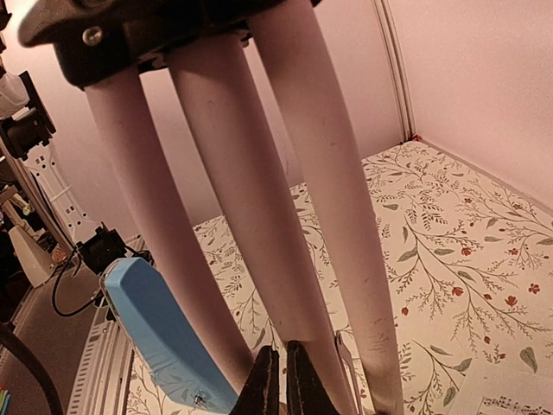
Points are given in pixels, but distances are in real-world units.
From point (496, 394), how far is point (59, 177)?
0.679 metres

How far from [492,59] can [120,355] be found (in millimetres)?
811

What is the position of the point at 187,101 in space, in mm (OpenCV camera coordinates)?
(-21, -24, 64)

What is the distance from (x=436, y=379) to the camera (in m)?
0.237

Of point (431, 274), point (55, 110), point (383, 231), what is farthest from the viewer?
point (55, 110)

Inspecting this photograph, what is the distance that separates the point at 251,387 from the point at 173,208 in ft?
0.168

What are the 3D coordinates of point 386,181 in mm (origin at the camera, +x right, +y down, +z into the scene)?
(224, -49, 579)

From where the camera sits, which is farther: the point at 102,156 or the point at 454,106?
the point at 102,156

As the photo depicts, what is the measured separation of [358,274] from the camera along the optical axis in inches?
2.88

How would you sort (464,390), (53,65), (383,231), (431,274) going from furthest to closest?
(53,65), (383,231), (431,274), (464,390)

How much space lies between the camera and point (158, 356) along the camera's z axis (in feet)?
0.807

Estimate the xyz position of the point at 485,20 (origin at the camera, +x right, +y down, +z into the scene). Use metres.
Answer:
(0.353, -0.315, 0.344)

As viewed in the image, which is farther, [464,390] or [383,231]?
[383,231]

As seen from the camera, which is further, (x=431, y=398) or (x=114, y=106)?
(x=431, y=398)

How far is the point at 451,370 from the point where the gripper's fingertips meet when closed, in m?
0.261

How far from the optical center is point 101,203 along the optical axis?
69.1 centimetres

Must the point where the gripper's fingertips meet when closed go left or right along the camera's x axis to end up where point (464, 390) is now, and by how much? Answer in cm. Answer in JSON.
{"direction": "right", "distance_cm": 18.6}

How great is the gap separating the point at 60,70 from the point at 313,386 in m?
0.783

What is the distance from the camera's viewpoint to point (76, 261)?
72.3 cm

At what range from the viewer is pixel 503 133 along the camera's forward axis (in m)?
0.425

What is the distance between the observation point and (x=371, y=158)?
69.2cm

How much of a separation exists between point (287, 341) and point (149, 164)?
0.224 feet

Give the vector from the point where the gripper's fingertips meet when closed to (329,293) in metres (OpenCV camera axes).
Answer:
(0.071, 0.071, 0.303)

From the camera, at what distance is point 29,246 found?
692 millimetres

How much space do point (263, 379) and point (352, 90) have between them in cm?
72.7

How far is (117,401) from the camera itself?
1.047ft

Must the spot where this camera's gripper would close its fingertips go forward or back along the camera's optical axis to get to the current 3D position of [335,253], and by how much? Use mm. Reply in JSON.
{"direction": "back", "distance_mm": 21}
